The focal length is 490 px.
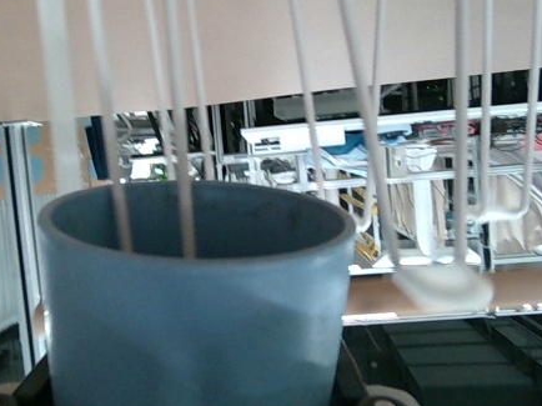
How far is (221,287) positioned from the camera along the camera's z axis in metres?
0.109

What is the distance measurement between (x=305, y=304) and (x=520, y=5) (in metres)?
0.436

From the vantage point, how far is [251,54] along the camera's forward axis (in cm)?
51.5

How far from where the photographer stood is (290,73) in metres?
0.639

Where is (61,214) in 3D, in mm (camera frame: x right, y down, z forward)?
(-65, 4, 145)

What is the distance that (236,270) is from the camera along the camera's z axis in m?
0.109

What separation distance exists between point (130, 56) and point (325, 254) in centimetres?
41.6

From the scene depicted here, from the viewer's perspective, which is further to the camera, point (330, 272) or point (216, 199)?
point (216, 199)

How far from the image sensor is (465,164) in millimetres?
320

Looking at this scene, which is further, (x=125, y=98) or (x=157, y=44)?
(x=125, y=98)

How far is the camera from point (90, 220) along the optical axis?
16.3 cm

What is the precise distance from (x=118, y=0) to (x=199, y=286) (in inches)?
11.02

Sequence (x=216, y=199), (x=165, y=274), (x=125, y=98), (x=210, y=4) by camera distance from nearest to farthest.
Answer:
(x=165, y=274) → (x=216, y=199) → (x=210, y=4) → (x=125, y=98)

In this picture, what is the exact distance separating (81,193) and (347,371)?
0.101 m

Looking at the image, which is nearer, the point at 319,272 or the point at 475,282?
the point at 319,272

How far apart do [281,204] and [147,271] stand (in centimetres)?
7.6

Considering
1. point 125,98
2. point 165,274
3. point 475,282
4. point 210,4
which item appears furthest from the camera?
point 125,98

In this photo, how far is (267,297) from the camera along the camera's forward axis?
0.376 ft

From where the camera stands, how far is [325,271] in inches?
4.82

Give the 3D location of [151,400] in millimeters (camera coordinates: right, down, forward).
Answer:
(-29, 48, 118)

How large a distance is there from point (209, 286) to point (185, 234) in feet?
0.233

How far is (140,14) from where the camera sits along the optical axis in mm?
352

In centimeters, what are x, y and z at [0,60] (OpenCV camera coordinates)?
(-25.5, -13.4, 43.0)
